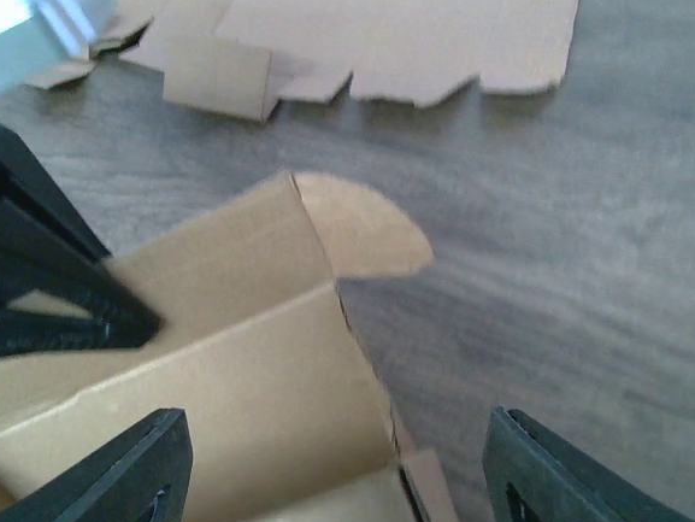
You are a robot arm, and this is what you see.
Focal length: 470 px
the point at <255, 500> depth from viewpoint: 20.2 cm
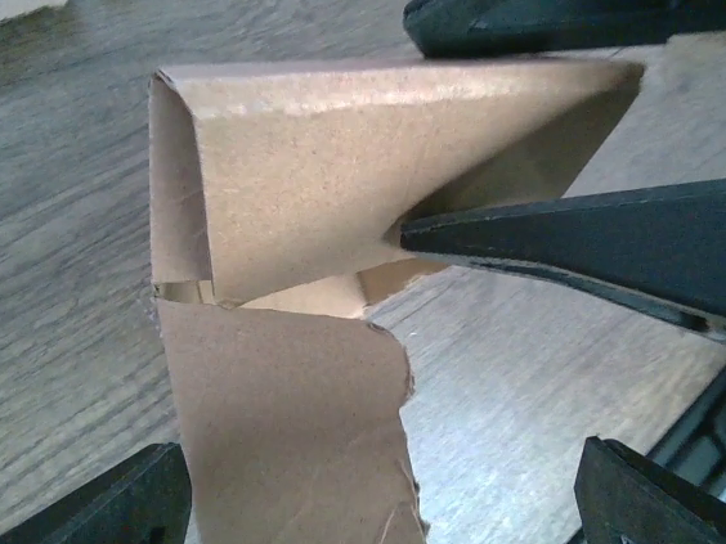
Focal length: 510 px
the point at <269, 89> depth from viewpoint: 7.4 cm
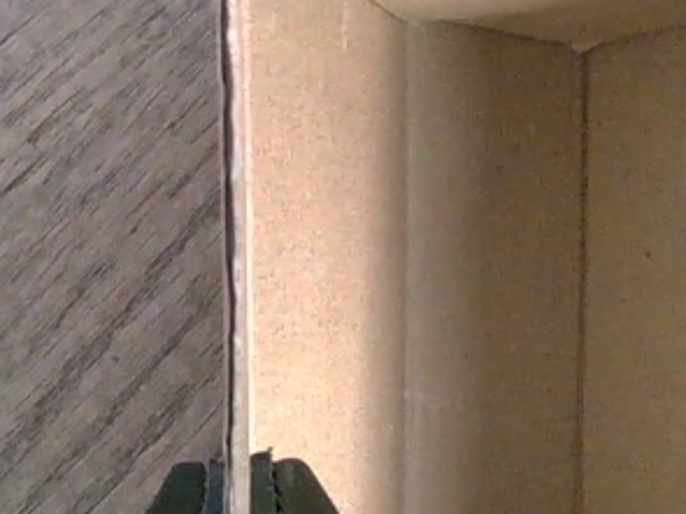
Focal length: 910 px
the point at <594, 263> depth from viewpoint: 19.8 cm
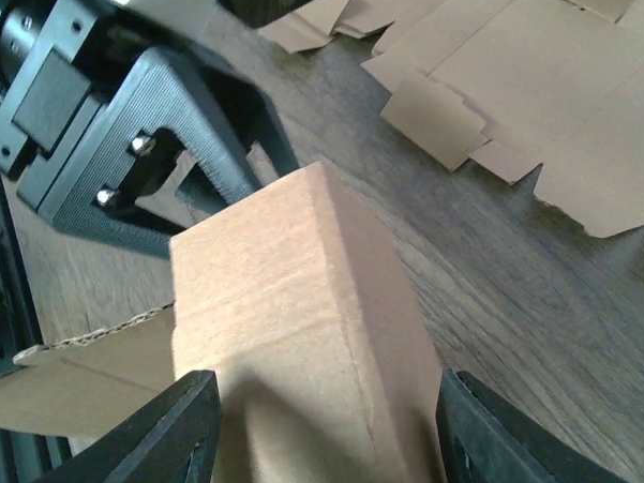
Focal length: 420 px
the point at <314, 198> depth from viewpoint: 10.4 cm
